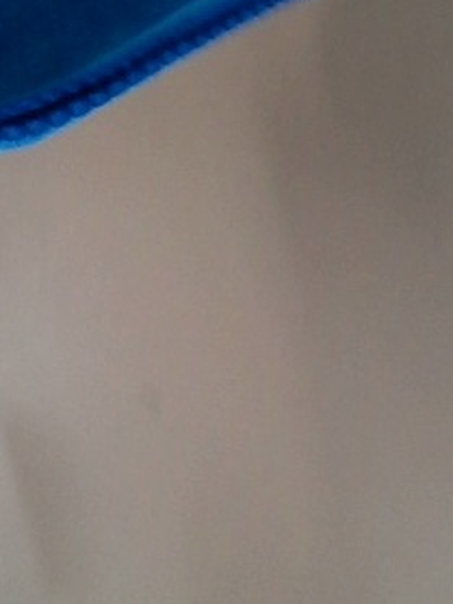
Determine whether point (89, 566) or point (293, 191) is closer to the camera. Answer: point (293, 191)
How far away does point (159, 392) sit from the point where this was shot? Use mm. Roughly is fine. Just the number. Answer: 640
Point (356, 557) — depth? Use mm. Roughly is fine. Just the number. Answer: 611
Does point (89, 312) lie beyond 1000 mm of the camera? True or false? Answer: false
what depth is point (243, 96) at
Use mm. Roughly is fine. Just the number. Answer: 495
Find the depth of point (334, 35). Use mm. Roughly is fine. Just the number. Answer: 450
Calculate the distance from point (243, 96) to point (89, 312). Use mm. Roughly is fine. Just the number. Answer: 227
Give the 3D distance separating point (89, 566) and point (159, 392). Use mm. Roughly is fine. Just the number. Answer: 228
